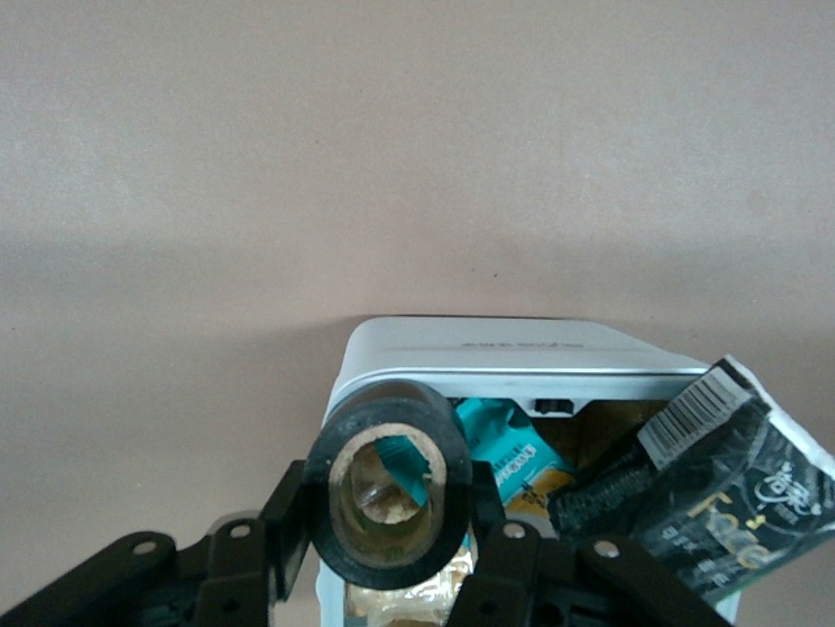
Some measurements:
Q1. How far does the camera sit from the black packet? Round it.
A1. 13 cm.

Q2. teleop here, will the black tape roll fit between the pads at 2.7 cm open? Answer yes or no.
A2. No.

Q3. Roughly how far is the black tape roll at column 393, row 570 from the black packet at column 705, row 485 in the actual scene? Round it.
A3. 8 cm.

Q4. the depth at the black tape roll? Round it.
A4. 14 cm.

